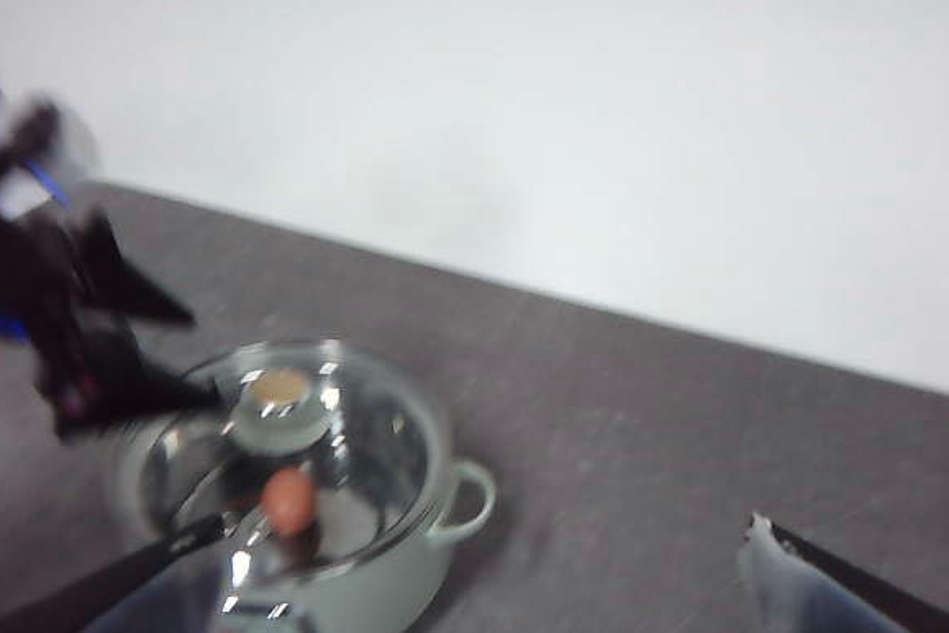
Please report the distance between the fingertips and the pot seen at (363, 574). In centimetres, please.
Close to 36.4 centimetres.
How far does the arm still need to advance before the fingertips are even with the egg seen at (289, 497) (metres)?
Roughly 0.359 metres ahead of the tips.
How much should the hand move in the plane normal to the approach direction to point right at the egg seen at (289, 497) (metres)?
You'd move 0.145 metres left and 0.195 metres down.
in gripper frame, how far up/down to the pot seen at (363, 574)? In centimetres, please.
It's 21.0 centimetres down.
